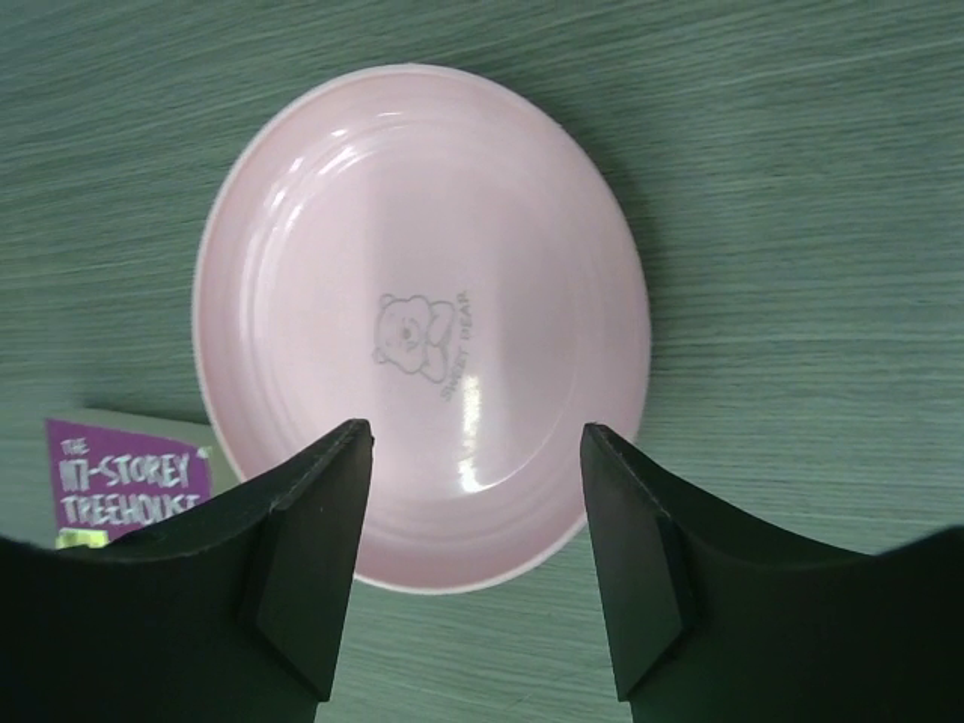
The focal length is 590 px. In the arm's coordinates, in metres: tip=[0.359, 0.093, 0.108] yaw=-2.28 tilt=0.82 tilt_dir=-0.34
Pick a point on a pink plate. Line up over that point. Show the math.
Pink plate: at (422, 271)
Where the gripper would land: (552, 384)
Gap right in the image ≈ -0.055 m
Gap up in the image ≈ 0.042 m
Image right, in the arm's axes = (cos(yaw), sin(yaw)) = (cos(-2.28), sin(-2.28)) = (-0.651, -0.759)
Image up, in the arm's axes = (-sin(yaw), cos(yaw)) = (0.759, -0.651)
Move = gap right × image right + gap up × image up = -0.055 × (-0.651, -0.759) + 0.042 × (0.759, -0.651) = (0.068, 0.014) m
Target = tip + move = (0.359, 0.093) + (0.068, 0.014) = (0.427, 0.107) m
Length of the move = √(0.068² + 0.014²) = 0.069 m
Lined up to begin with (within 0.02 m)? 0.069 ≥ 0.02, so no
